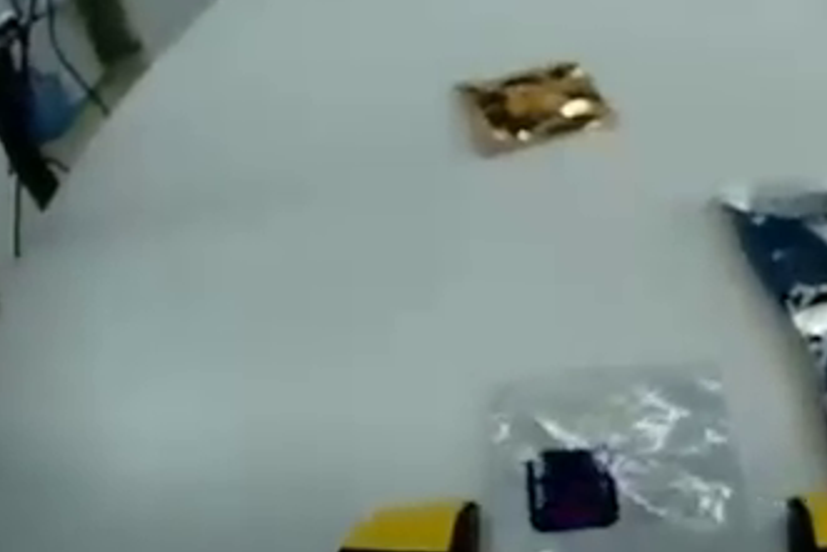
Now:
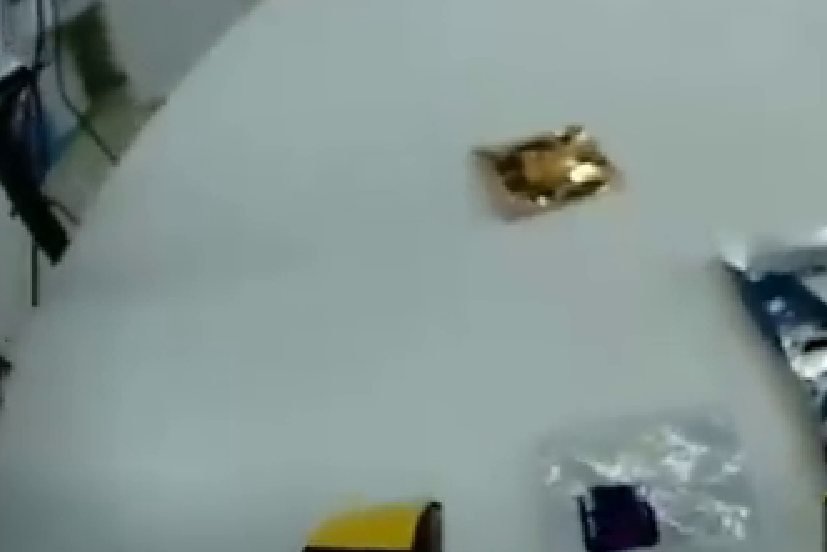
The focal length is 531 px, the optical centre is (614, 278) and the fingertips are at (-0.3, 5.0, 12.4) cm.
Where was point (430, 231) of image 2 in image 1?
[405, 166]
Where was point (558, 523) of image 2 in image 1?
[502, 491]
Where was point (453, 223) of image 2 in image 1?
[435, 161]
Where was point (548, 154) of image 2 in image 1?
[537, 88]
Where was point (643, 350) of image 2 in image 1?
[623, 296]
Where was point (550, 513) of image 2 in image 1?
[496, 478]
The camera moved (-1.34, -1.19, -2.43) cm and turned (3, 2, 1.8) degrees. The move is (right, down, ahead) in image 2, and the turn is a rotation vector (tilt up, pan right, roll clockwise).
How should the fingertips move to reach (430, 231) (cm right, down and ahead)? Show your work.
Same point in image 1: (405, 166)
Lens distortion: too large to triangulate
Estimated depth ≈ 23.0 cm
Right of the camera ≈ -8.3 cm
Down from the camera ≈ -2.1 cm
Offset = (right, down, depth) - fingertips = (-8.3, -2.1, 23.0) - (-0.3, 5.0, 12.4) = (-8.0, -7.1, 10.6) cm
Between the fingers? no
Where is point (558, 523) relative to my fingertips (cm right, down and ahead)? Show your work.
Same point in image 1: (502, 491)
Lens distortion: significant, but it mostly cancels in the depth
Corrected for the turn = (502, 491) rotated by (-3, -2, -1.8) degrees = (487, 530)
Parallax in x = 487 - 558 = -71 px
Pixels from centre = 487 - 614 = -127 px
Depth = (focal length * move right - pixels from centre * move ahead) / parallax = (531 * (-1.34) - (-127) * (-2.43)) / (-71) = (-711.54 - 308.61) / (-71) = -1020.15 / (-71) = 14.4 cm
Right of the camera ≈ -1.7 cm
Down from the camera ≈ 7.2 cm
Offset = (right, down, depth) - fingertips = (-1.7, 7.2, 14.4) - (-0.3, 5.0, 12.4) = (-1.4, 2.2, 2.0) cm
Between the fingers? no
